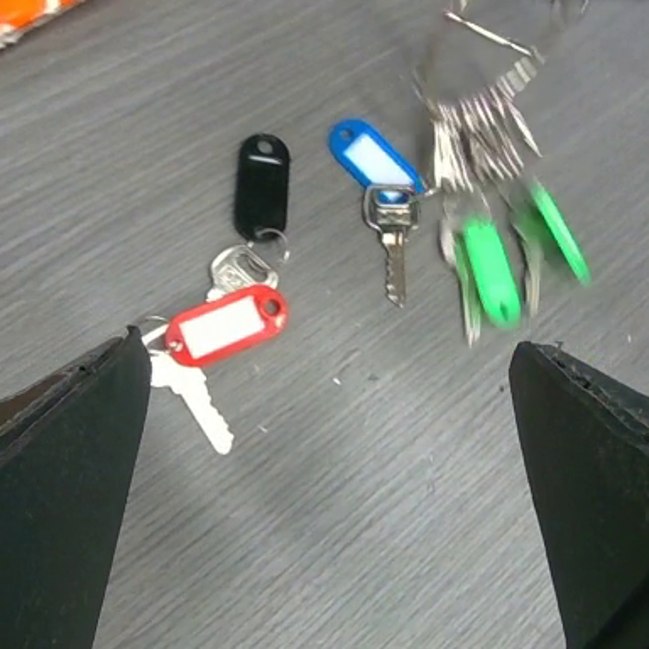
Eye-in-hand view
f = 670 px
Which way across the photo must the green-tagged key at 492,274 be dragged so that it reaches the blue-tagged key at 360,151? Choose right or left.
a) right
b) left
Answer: b) left
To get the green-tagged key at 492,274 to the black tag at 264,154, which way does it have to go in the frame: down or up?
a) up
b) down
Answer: a) up
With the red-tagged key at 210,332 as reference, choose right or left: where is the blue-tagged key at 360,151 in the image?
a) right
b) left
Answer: a) right
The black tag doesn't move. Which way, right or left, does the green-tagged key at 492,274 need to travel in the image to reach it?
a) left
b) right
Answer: a) left
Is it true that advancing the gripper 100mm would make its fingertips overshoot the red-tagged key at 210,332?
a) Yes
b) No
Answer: a) Yes
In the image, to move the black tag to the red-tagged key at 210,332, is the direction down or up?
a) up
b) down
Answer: b) down
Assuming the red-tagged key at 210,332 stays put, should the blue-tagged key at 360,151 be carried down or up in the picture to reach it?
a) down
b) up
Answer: a) down
